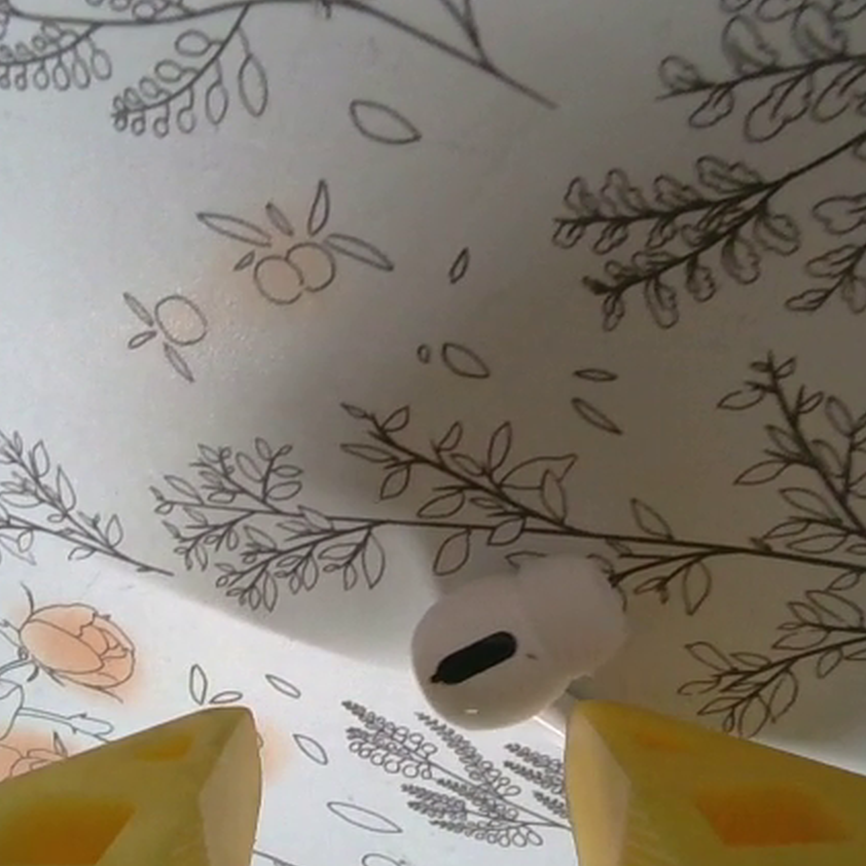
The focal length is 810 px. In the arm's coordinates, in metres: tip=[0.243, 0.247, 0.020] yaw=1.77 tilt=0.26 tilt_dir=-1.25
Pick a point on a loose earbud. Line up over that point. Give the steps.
Loose earbud: at (517, 642)
Going straight down, the gripper lands at: (432, 679)
Gap right in the picture: about 0.011 m
Gap up in the picture: about 0.015 m
Picture right, in the arm's axes = (cos(yaw), sin(yaw)) = (cos(1.77), sin(1.77)) = (-0.198, 0.980)
Picture up, in the arm's axes = (-sin(yaw), cos(yaw)) = (-0.980, -0.198)
Move = gap right * picture right + gap up * picture up = 0.011 * (-0.198, 0.980) + 0.015 * (-0.980, -0.198) = (-0.017, 0.008) m
New position = tip + move = (0.243, 0.247) + (-0.017, 0.008) = (0.226, 0.255) m
Distance to move = sqrt((-0.017)^2 + 0.008^2) = 0.019 m
Lined up to begin with (within 0.02 m)? 0.019 < 0.02, so yes
